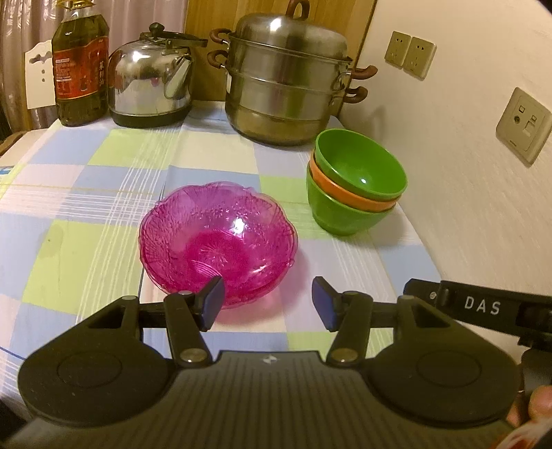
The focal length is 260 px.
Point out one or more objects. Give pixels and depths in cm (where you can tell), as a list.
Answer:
- steel steamer pot [286, 83]: 45.4 cm
- pink glass bowl [217, 238]
- kettle [152, 83]: 47.7 cm
- oil bottle [81, 66]: 40.3 cm
- checked cloth [86, 207]: 34.5 cm

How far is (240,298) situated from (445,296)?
19.2 centimetres

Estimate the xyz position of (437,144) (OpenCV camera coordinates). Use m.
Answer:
(0.325, -0.142, 0.402)

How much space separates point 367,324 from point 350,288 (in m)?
0.279

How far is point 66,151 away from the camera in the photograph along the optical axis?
429mm

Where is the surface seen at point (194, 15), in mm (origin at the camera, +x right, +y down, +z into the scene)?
(-201, -548, 510)

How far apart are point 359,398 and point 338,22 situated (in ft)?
2.704

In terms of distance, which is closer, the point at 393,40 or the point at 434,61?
the point at 434,61

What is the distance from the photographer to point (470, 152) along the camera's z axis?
12.74 inches

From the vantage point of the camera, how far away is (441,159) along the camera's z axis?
39.4 centimetres

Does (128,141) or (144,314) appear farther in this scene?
(128,141)

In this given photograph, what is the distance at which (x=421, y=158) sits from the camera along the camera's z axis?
0.451m

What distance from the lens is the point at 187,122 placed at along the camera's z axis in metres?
0.590

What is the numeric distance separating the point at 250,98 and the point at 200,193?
0.859ft

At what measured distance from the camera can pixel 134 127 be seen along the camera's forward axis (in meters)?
0.533

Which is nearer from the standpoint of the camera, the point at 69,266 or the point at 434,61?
the point at 69,266

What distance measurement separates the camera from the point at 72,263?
0.273 metres

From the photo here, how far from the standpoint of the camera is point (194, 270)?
0.302 meters
